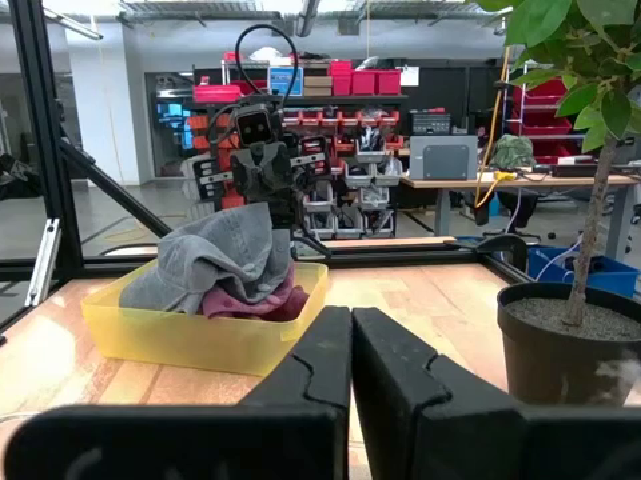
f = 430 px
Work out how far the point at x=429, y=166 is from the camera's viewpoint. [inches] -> 93.1
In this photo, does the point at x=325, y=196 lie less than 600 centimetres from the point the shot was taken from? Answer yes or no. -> Yes
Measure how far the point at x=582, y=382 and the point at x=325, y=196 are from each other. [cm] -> 212.0
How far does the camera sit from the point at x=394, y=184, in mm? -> 2329
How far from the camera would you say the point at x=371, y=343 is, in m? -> 0.078
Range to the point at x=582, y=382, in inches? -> 13.2
